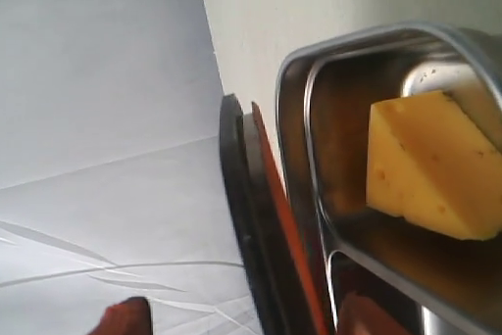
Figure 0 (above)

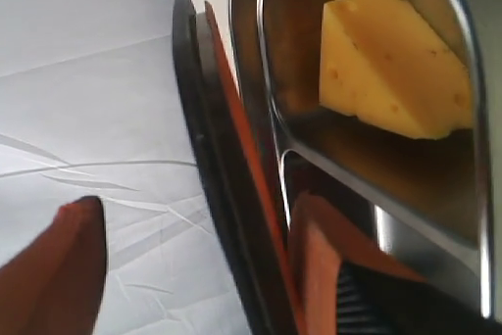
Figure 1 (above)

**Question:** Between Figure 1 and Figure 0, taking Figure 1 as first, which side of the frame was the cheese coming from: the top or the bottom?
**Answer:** the top

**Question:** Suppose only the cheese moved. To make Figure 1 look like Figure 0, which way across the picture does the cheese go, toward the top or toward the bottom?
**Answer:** toward the bottom

